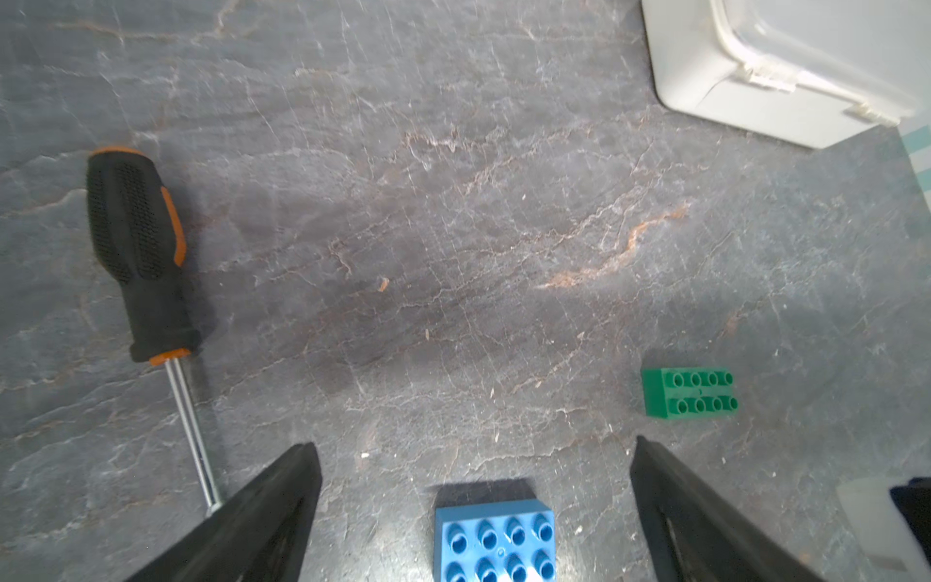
**Is a leftward move in the image the correct choice for getting from the long green brick at x=689, y=392 to the long blue brick at x=496, y=542?**
yes

**Which direction, left or right in the image, do you nudge the long green brick at x=689, y=392 to move it nearer the long blue brick at x=496, y=542?**
left

**If this photo were turned upside down, which would then appear lower in it: the long blue brick at x=496, y=542 or the long green brick at x=689, y=392?**
the long green brick

